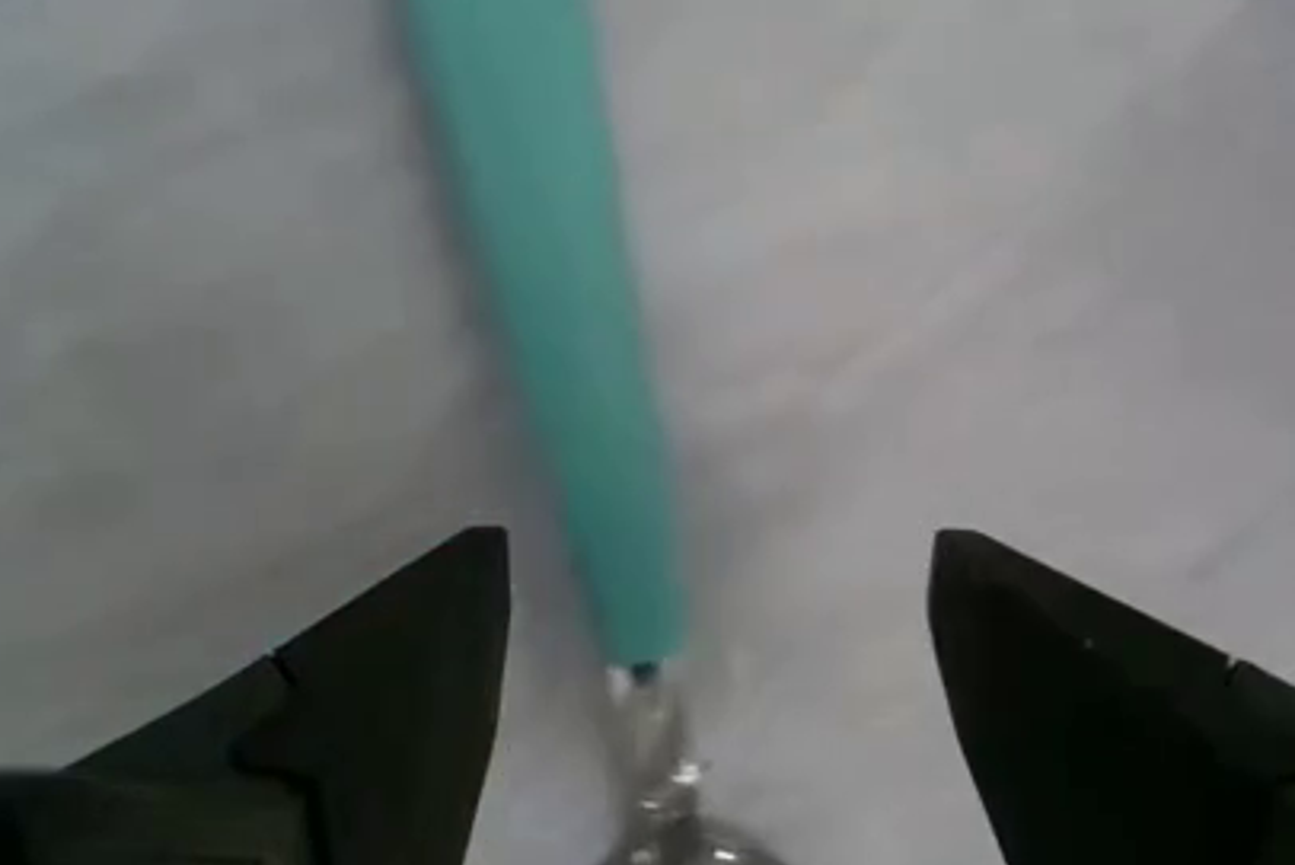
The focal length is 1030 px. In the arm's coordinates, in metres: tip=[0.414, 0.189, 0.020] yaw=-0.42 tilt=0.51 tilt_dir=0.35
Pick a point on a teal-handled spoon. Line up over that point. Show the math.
Teal-handled spoon: pixel (537, 266)
Where the gripper would land: (675, 555)
Error right in the image ≈ -0.017 m
Error up in the image ≈ 0.034 m
Image right, in the arm's axes = (cos(yaw), sin(yaw)) = (cos(-0.42), sin(-0.42)) = (0.913, -0.408)
Image up, in the arm's axes = (-sin(yaw), cos(yaw)) = (0.408, 0.913)
Move = error right × image right + error up × image up = -0.017 × (0.913, -0.408) + 0.034 × (0.408, 0.913) = (-0.002, 0.038) m
Goal = tip + move = (0.414, 0.189) + (-0.002, 0.038) = (0.412, 0.227) m
Distance to move = √((-0.002)² + 0.038²) = 0.038 m
Lined up before moving (within 0.02 m)? 0.038 ≥ 0.02, so no
